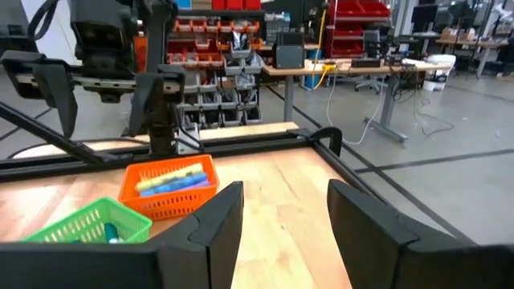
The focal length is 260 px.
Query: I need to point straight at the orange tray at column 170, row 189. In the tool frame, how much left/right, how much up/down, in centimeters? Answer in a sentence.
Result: To line the gripper up with the orange tray at column 170, row 189 in its own frame, it should move 15.6 cm to the left and 16.1 cm down.
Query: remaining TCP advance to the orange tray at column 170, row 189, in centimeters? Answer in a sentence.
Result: Ignoring sideways offset, the orange tray at column 170, row 189 is ahead of the fingertips along the approach axis by 28.4 cm.
